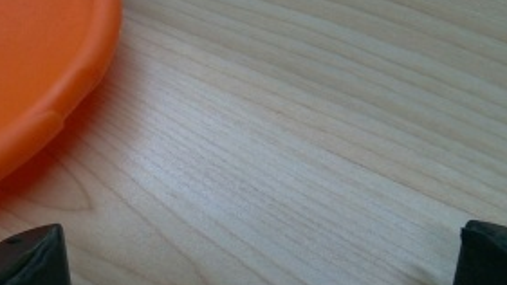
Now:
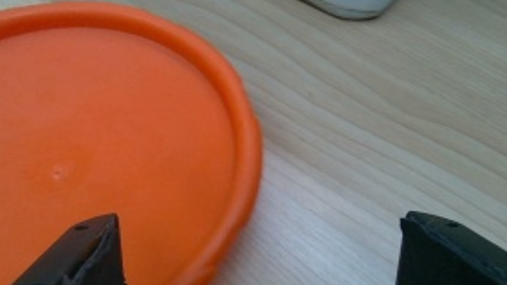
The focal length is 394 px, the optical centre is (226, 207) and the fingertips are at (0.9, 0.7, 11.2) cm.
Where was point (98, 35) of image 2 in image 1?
out of view
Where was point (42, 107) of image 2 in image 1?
out of view
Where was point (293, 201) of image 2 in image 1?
[172, 68]
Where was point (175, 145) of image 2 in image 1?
[33, 23]
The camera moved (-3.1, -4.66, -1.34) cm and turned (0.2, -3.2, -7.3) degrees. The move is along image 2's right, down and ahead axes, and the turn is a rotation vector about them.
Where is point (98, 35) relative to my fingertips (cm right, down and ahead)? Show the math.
In image 1: out of view, so can't triangulate
Depth ≈ 16.6 cm
Right of the camera = (x - centre x) · depth / focal length = (98 - 226) · 16.6 / 394 = -5.4 cm
Down from the camera = (y - centre y) · depth / focal length = (35 - 207) · 16.6 / 394 = -7.2 cm
From the fingertips = (right, down, depth) - fingertips = (-5.4, -7.2, 16.6) - (0.9, 0.7, 11.2) = (-6.3, -7.9, 5.4) cm
Would closing now pinch that exact spot? no
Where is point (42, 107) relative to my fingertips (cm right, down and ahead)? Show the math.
In image 1: out of view, so can't triangulate
Depth ≈ 15.8 cm
Right of the camera = (x - centre x) · depth / focal length = (42 - 226) · 15.8 / 394 = -7.4 cm
Down from the camera = (y - centre y) · depth / focal length = (107 - 207) · 15.8 / 394 = -4.0 cm
From the fingertips = (right, down, depth) - fingertips = (-7.4, -4.0, 15.8) - (0.9, 0.7, 11.2) = (-8.3, -4.7, 4.6) cm
Would closing now pinch that exact spot? no
